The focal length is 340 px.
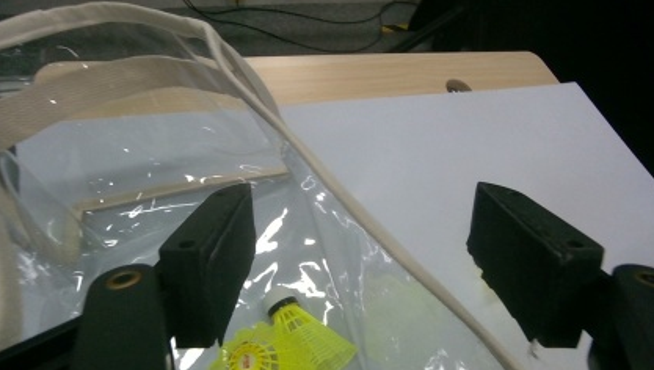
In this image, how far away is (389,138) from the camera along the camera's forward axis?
420mm

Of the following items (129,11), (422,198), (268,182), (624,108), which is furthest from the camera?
(624,108)

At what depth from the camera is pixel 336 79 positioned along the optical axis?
47.3cm

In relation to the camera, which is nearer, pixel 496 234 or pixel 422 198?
pixel 496 234

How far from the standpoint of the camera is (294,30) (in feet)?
4.96

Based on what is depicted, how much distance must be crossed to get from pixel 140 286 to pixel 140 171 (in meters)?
0.30

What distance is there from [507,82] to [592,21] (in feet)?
2.40

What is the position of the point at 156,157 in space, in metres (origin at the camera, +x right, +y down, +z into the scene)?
(-0.168, -0.027, 0.334)

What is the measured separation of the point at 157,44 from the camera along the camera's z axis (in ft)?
0.70

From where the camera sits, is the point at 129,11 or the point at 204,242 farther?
the point at 129,11

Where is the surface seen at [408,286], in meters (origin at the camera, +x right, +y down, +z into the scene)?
(0.081, 0.100, 0.336)

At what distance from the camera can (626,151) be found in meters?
0.54

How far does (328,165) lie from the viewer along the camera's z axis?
379 mm

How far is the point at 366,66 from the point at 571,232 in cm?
46.9

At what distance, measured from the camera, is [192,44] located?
197 millimetres

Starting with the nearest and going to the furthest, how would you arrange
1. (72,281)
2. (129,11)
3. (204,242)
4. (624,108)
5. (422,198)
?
(204,242) → (129,11) → (72,281) → (422,198) → (624,108)

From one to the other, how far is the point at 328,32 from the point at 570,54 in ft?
3.15

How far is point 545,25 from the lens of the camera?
3.879 ft

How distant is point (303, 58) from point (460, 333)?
38.7 centimetres

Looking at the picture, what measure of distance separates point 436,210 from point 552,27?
45.37 inches

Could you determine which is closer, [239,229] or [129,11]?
[239,229]

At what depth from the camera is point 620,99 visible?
3.020 feet

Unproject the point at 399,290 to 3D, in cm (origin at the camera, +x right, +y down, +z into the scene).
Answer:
(7.1, 10.4, 33.3)
